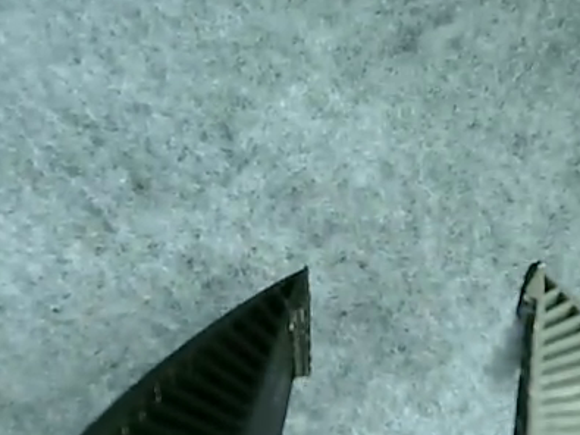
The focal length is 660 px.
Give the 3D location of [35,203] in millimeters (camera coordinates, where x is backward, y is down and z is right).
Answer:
(-130, -3, -48)

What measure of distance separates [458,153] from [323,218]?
32 mm

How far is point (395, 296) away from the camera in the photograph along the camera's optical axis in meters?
0.144

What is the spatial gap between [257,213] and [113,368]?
43 millimetres

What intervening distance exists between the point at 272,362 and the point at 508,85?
2.95 inches

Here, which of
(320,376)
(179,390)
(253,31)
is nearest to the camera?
(179,390)

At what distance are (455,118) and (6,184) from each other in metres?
0.088

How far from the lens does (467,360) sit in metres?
0.151

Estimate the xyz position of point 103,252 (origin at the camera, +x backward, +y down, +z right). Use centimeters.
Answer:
(-13.4, 0.7, -3.6)

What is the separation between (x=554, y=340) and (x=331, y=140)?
0.057 meters

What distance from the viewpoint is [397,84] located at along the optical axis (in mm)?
132

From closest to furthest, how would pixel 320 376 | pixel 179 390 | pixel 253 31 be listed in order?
pixel 179 390 < pixel 253 31 < pixel 320 376

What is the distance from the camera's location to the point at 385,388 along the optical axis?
0.491ft

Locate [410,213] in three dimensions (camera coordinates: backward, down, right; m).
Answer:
(-0.139, -0.001, 0.026)

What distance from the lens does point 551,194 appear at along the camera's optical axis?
142mm

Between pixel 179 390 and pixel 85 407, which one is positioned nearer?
pixel 179 390

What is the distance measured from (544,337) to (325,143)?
5.6cm

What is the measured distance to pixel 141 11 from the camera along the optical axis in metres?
0.123

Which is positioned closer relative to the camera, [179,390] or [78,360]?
[179,390]

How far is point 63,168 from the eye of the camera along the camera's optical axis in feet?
0.424

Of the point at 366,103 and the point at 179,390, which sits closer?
the point at 179,390

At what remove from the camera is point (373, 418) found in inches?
5.96

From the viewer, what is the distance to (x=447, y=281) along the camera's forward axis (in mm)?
144
